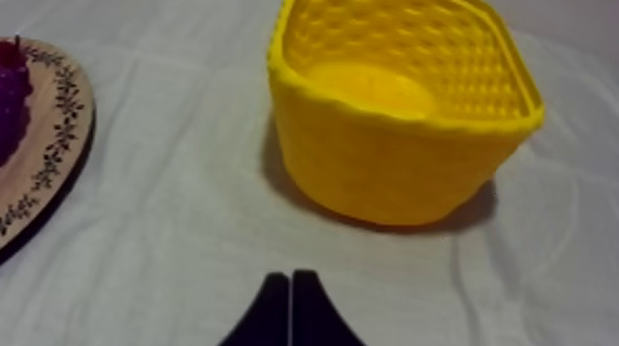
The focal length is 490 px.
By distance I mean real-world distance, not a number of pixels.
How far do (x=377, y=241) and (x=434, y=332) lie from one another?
0.250 ft

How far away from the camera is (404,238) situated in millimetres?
338

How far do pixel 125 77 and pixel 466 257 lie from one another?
0.328m

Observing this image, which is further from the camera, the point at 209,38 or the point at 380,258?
the point at 209,38

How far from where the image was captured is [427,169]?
289 millimetres

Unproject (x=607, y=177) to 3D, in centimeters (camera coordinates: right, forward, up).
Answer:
(30.0, 42.5, -0.4)

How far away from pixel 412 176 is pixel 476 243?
3.69 inches

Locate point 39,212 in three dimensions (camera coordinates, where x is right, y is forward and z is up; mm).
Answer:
(-181, 290, -26)

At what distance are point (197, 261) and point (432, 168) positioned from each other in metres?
0.157

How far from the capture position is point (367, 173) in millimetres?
297

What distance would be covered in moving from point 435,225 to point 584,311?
13.6 cm

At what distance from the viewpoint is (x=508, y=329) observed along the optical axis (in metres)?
0.296

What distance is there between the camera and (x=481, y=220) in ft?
1.185

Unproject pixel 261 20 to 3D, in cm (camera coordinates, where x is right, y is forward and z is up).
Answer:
(-5.3, 51.7, 16.8)

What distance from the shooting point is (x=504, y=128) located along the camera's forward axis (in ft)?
0.883

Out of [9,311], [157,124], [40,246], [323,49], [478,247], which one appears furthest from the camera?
[323,49]

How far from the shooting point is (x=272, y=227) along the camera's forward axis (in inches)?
12.89

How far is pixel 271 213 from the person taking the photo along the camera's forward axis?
1.102 ft

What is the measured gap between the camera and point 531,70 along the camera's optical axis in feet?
1.771

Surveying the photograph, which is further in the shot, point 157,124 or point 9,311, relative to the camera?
point 157,124

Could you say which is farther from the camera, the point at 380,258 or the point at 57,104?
the point at 57,104

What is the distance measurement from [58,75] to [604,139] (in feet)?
1.841

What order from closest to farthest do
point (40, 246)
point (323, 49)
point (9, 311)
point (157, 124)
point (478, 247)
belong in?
1. point (9, 311)
2. point (40, 246)
3. point (478, 247)
4. point (157, 124)
5. point (323, 49)
